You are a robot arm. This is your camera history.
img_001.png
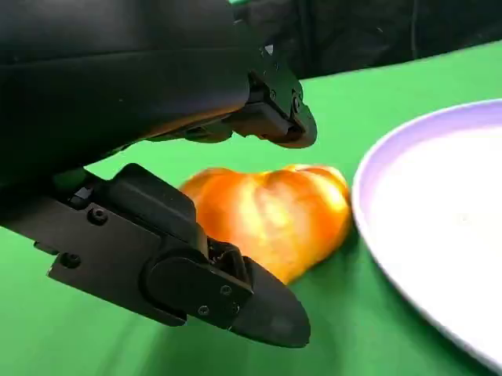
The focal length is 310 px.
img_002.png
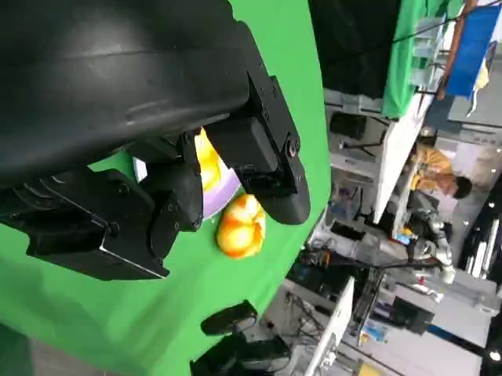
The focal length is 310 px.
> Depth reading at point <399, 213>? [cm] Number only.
205.5
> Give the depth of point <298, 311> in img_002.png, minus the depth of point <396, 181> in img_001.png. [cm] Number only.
243.0
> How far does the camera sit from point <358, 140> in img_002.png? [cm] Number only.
219.1
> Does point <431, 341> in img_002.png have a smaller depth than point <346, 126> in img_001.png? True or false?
False
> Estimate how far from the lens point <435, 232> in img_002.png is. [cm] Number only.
180.7
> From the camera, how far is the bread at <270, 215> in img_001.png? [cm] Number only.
13.1
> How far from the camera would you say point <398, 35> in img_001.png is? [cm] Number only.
63.7
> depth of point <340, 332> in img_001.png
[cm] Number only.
12.2
